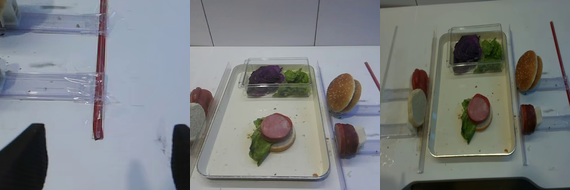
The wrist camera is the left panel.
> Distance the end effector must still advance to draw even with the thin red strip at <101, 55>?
9.8 inches
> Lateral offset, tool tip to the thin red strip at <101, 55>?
left 0.3 inches
